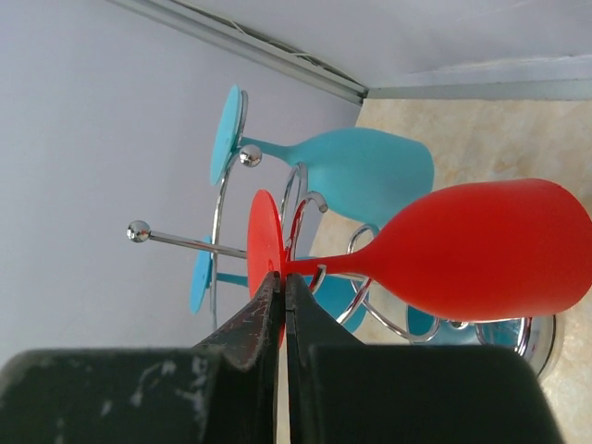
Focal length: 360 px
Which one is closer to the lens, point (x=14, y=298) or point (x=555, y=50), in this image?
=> point (x=555, y=50)
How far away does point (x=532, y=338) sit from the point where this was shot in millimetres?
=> 275
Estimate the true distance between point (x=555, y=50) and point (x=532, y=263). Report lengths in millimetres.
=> 250
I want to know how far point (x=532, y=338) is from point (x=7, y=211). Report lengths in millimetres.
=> 702
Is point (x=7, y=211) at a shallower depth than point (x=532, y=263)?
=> Nope
